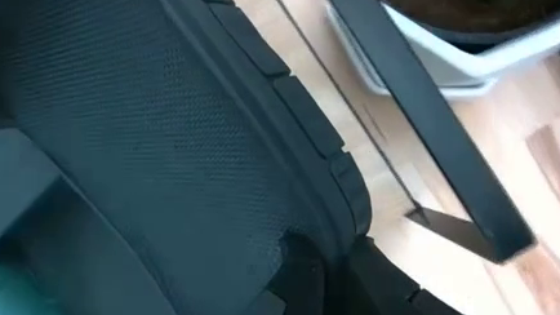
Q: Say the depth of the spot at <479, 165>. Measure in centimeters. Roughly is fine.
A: 11
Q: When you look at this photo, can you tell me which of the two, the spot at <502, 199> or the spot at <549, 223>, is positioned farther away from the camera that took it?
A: spot at <549, 223>
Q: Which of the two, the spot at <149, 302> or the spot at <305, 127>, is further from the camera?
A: spot at <149, 302>
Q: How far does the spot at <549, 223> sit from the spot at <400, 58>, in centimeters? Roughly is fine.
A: 23
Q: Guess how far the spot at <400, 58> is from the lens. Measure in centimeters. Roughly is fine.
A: 11
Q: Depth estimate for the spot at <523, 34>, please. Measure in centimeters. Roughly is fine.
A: 15
